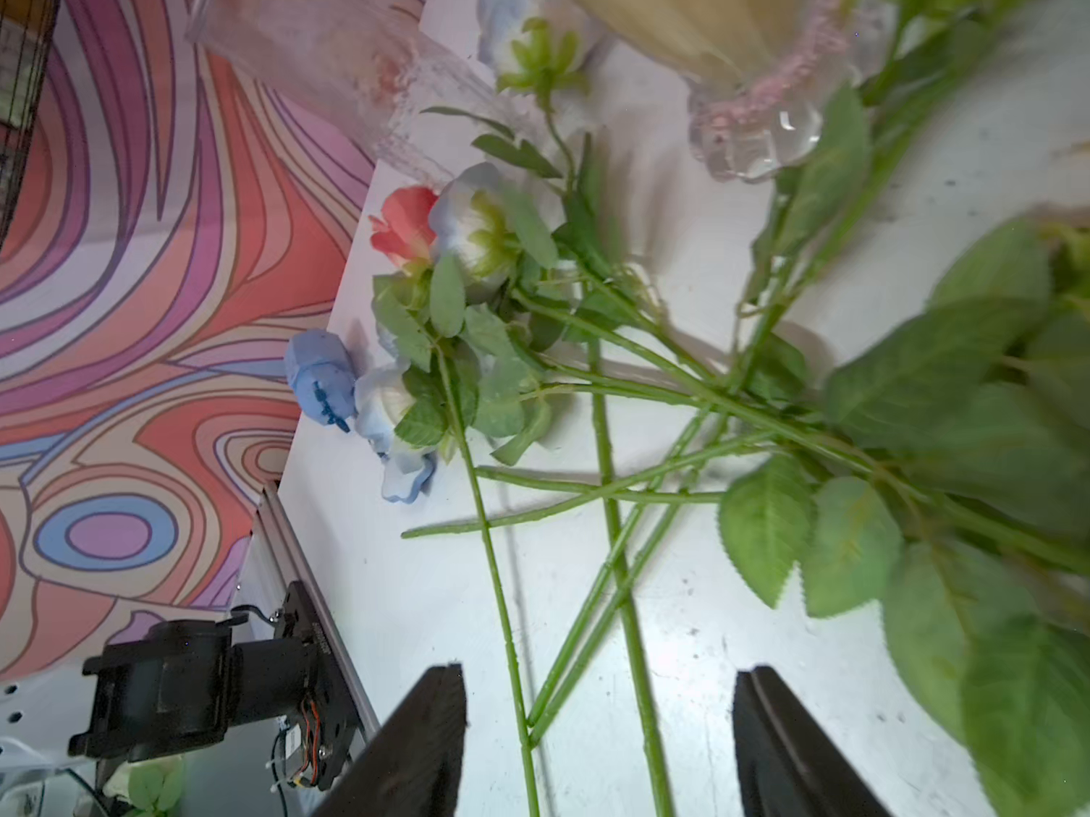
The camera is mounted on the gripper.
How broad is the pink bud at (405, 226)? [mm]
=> about 43 mm
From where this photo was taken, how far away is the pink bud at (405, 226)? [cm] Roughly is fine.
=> about 34 cm
